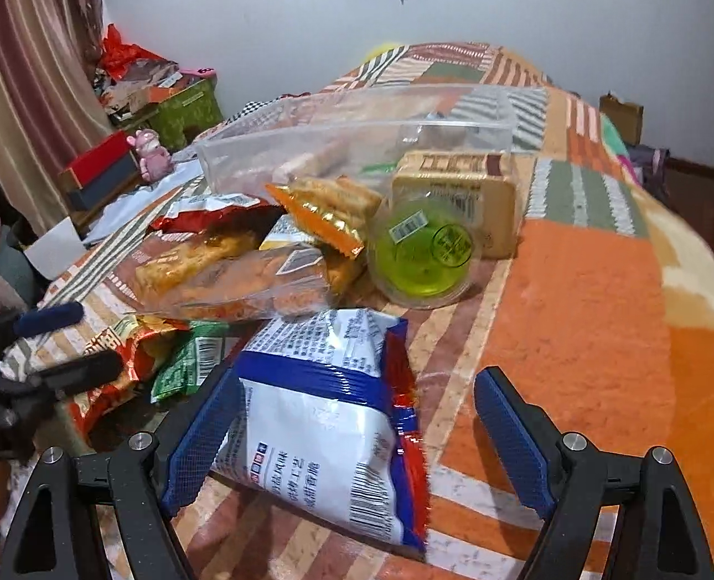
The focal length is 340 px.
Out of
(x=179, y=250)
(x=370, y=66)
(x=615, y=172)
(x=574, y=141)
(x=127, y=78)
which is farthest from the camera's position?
(x=127, y=78)

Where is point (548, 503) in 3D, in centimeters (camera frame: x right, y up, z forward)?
(4.1, -4.6, 5.4)

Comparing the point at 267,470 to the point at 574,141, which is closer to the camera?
the point at 267,470

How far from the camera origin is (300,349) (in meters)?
0.109

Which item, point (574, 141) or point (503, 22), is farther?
point (503, 22)

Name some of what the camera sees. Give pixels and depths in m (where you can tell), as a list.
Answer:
- clear plastic bin [358, 138]
- bed cover [586, 293]: 0.156 m
- tan biscuit box [459, 192]: 0.177 m
- green jelly cup [426, 260]: 0.164 m
- pink toy [151, 154]: 0.950 m

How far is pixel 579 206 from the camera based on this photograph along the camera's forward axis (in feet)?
0.705

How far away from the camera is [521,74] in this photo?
0.515 meters

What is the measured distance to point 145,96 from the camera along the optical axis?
120.6 cm

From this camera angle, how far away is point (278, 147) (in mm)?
235

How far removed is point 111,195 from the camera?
95.5 cm

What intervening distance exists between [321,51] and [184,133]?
77.5 centimetres

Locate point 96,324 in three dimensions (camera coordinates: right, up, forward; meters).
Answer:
(-0.223, -0.030, 0.230)

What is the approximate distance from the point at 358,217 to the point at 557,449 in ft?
0.431

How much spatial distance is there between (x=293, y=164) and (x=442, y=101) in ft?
0.881

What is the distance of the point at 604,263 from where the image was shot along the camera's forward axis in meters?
0.167

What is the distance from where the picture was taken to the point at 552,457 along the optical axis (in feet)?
0.209

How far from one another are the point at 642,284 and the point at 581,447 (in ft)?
0.472
